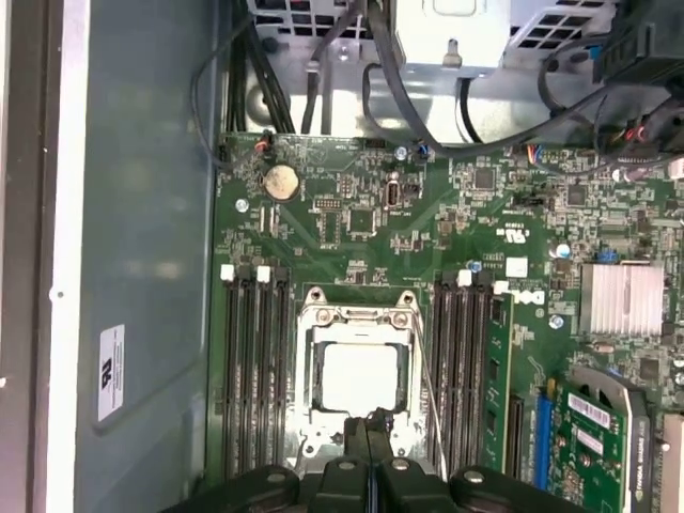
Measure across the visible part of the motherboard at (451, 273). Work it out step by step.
True span ≈ 18.7 cm
Endpoints: (441, 467), (457, 162)
Span in pixels = √((457 − 441)² + (467 − 162)²) = 305 px
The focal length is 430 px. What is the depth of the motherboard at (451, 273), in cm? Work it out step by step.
Depth = focal length × true span ÷ span in pixels = 430 × 18.7 ÷ 305 = 26.4 cm
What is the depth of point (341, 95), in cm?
27.1
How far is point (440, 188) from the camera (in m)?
0.259
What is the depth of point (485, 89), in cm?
27.2
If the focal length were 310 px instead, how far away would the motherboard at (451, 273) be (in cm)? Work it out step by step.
Depth = focal length × true span ÷ span in pixels = 310 × 18.7 ÷ 305 = 19.0 cm
